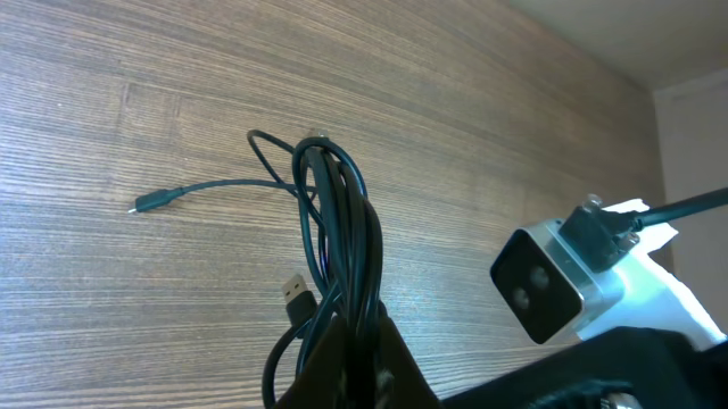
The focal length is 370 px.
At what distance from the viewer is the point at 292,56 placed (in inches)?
14.15

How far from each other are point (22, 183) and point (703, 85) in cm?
107.5

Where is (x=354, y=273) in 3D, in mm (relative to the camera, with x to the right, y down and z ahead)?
(-2, 16, 90)

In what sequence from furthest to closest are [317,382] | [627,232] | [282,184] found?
[282,184] > [627,232] > [317,382]

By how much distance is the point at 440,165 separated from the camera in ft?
1.446

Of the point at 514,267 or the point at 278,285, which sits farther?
the point at 278,285

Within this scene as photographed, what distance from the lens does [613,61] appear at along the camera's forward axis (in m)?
0.713

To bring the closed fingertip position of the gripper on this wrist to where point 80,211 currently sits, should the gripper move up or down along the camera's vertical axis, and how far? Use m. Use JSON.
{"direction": "up", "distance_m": 0.029}

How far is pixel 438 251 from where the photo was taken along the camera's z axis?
0.419 meters

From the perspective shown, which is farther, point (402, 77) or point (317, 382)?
point (402, 77)

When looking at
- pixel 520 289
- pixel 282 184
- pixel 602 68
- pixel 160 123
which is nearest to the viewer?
pixel 520 289

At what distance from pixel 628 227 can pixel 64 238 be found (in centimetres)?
32.7

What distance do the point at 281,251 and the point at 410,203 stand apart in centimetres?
15.5

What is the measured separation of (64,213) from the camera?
0.251 metres

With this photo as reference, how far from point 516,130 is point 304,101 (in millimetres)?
327

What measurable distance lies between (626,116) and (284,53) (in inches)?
27.56

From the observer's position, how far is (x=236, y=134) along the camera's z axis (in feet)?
1.050

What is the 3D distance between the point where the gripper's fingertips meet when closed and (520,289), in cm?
10.0

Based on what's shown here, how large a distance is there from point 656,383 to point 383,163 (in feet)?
1.068

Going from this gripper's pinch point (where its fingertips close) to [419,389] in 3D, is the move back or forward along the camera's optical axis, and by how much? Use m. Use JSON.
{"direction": "back", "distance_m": 0.036}

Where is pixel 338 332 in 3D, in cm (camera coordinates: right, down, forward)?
(-0.6, 2.8, 8.1)

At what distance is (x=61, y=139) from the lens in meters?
0.256

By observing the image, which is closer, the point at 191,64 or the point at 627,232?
the point at 627,232

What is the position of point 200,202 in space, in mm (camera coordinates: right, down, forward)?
(-132, -2, 297)

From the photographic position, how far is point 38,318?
236 mm

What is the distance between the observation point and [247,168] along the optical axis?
0.321 m

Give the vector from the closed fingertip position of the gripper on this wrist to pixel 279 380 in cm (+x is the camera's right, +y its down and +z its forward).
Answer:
(-7.1, 11.3, 21.4)
